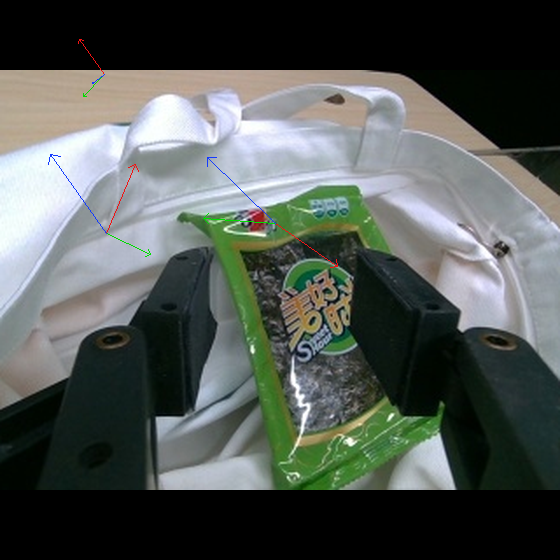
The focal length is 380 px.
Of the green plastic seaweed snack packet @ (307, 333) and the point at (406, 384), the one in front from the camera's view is the point at (406, 384).
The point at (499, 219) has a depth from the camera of 0.244 metres.
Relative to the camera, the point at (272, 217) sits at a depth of 0.190 metres.
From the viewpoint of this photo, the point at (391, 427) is 0.172 metres away.
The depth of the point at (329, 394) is 0.171 metres.
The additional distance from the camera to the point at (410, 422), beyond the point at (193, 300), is 0.090 metres.
